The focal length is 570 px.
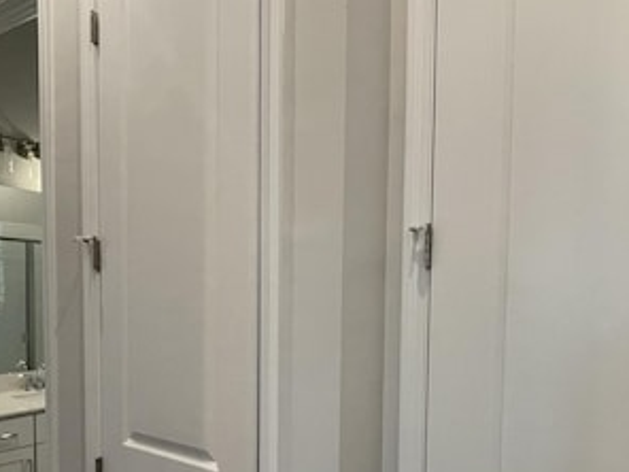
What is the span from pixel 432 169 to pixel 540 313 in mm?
373

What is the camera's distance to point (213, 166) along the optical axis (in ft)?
4.51

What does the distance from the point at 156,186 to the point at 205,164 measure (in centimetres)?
18

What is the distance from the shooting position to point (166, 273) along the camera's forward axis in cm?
144

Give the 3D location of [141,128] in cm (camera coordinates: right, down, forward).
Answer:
(-46, -27, 154)

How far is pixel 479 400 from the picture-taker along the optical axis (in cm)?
113

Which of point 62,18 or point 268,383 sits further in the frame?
point 62,18

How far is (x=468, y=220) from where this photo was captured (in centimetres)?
118

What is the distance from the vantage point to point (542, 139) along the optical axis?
3.67 ft

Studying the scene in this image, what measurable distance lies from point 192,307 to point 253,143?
418 mm

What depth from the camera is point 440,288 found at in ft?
3.94

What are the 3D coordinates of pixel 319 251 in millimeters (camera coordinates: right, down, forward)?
(9, 42, 1195)

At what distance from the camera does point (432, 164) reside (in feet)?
4.07

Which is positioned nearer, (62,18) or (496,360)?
(496,360)

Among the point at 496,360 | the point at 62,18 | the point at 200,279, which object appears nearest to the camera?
the point at 496,360

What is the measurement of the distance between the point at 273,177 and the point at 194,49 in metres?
0.41

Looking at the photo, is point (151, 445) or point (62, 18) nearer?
point (151, 445)

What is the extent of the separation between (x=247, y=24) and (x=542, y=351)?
0.94 metres

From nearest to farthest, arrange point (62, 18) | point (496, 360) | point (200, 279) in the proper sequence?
point (496, 360)
point (200, 279)
point (62, 18)

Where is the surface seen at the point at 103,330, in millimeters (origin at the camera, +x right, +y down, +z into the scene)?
(-602, 276, 1569)

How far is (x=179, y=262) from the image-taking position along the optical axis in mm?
1415

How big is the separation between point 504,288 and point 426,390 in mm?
273

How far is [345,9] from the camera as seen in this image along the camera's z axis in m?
1.22
